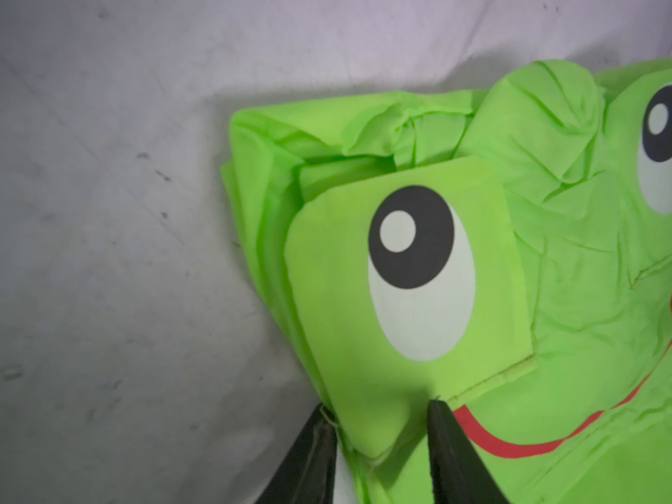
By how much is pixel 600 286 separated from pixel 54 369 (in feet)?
0.600

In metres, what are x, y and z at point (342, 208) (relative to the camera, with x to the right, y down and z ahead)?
(0.002, -0.012, 0.083)

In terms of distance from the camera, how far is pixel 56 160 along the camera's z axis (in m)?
0.069

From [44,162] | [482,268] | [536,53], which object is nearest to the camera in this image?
[44,162]

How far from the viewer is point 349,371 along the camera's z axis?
87 mm

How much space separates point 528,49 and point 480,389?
13.3 centimetres

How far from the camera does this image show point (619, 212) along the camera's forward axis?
111mm

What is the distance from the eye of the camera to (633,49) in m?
0.145

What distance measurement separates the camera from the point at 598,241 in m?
0.108

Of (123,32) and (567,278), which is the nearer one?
(123,32)

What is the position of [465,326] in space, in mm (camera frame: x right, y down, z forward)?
(45, 24, 92)

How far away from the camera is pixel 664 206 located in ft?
0.368

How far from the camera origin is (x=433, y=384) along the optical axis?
0.295 feet

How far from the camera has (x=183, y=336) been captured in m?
0.082

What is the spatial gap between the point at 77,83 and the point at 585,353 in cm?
18.7

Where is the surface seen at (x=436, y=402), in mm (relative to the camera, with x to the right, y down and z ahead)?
(30, 42, 81)

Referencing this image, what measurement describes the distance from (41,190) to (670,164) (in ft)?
0.716

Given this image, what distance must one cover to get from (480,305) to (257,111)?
89 mm

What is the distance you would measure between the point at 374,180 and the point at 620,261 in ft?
0.400

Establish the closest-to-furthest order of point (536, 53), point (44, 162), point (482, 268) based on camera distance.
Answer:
1. point (44, 162)
2. point (482, 268)
3. point (536, 53)

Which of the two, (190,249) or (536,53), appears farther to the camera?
(536,53)

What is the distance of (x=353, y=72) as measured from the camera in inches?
3.48

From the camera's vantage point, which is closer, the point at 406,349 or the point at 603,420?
the point at 406,349
